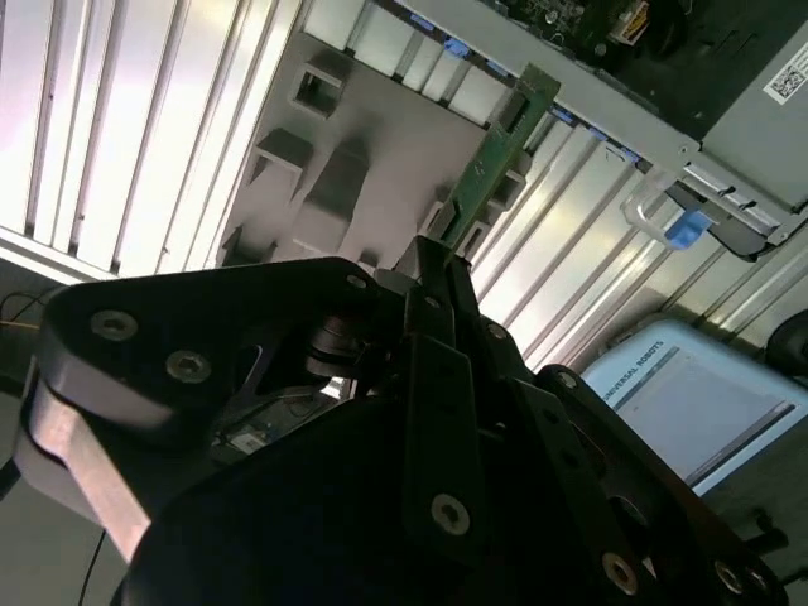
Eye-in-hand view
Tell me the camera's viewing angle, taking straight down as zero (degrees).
33 deg.
